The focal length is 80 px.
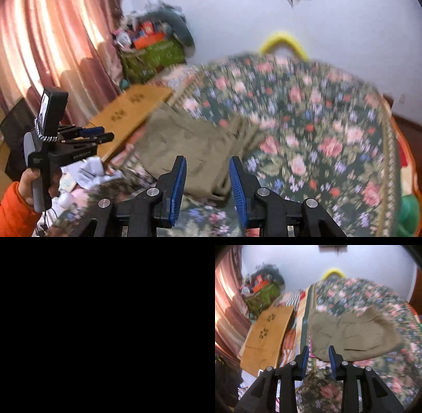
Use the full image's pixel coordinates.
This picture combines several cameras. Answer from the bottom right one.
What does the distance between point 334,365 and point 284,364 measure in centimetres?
32.1

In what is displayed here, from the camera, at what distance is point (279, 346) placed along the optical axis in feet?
1.103

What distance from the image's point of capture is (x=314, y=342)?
26.1 cm

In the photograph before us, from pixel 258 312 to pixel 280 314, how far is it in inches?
42.92

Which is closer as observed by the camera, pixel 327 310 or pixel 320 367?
pixel 320 367

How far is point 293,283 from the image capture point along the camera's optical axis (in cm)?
117.7

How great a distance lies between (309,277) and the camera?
109.5 centimetres

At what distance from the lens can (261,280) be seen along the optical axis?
2.559ft

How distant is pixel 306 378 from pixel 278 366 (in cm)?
16.8

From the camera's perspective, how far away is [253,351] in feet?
1.069

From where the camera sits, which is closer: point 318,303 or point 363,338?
point 363,338

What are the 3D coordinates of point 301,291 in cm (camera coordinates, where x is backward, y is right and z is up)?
(-68.0, -16.0, 34.6)

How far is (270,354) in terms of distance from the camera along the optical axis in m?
0.309

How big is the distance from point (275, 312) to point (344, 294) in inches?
19.00

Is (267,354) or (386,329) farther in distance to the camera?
(267,354)

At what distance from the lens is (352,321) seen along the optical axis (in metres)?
0.265

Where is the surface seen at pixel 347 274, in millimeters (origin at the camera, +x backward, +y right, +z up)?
(-1001, 454, 863)

